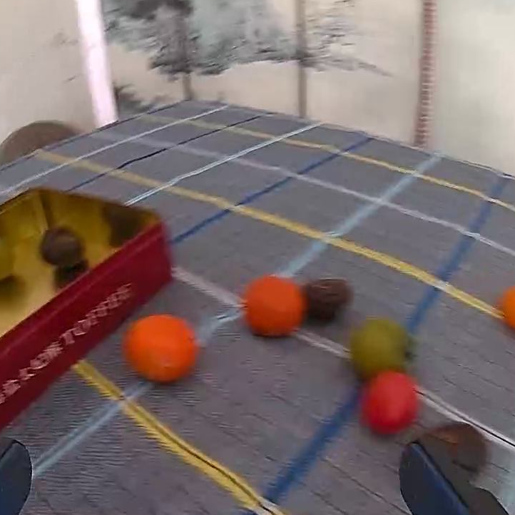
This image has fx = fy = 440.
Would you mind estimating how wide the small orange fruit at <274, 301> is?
roughly 3.7 centimeters

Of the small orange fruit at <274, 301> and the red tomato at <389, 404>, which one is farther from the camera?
the small orange fruit

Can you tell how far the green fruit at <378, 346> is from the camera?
roughly 22.1 centimeters

